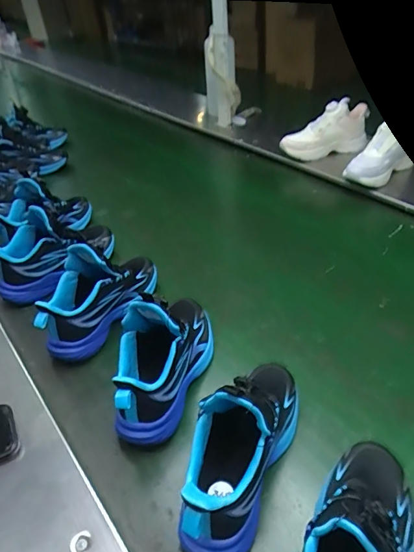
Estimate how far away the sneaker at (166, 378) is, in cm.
56.0
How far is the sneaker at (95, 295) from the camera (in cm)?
66.7
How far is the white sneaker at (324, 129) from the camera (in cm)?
114.2
